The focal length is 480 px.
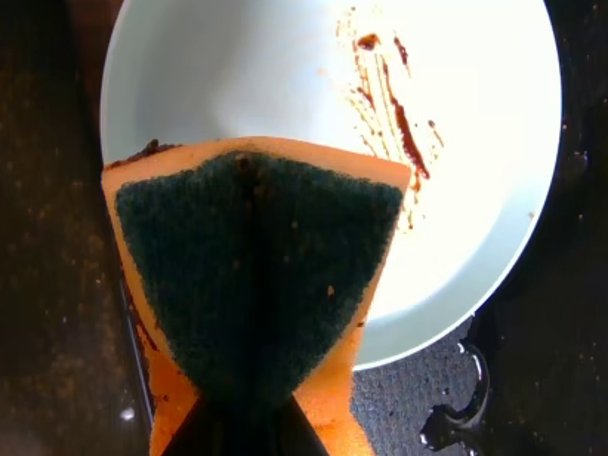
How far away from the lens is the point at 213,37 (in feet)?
0.613

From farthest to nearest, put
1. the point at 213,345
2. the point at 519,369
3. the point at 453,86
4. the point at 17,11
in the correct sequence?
the point at 519,369 > the point at 453,86 > the point at 17,11 > the point at 213,345

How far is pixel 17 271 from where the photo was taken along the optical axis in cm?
18.5

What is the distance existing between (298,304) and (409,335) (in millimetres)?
148

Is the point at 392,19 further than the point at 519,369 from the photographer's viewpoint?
No

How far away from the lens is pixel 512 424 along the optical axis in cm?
24.7

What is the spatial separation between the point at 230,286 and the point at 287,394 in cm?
2.1

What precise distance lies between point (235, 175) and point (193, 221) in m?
0.011

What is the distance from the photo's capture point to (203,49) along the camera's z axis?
187mm

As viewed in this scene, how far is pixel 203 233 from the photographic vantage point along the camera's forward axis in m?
0.082

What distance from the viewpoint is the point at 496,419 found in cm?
24.5

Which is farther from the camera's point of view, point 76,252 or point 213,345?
point 76,252

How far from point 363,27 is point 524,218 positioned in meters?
0.109

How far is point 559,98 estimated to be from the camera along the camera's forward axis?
0.220 m

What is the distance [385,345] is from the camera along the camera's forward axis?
0.218 metres

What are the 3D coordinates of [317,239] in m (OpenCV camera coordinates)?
(0.002, 0.002, 0.085)

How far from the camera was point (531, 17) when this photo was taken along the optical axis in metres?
0.210

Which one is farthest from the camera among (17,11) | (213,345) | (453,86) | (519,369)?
(519,369)

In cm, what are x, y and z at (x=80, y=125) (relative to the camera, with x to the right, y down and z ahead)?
(-9.2, -4.2, 18.8)

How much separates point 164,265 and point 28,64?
150 millimetres

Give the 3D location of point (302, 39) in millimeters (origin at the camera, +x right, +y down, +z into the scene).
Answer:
(-1, -77, 199)

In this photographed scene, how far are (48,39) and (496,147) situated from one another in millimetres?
196

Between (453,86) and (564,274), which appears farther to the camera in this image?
(564,274)
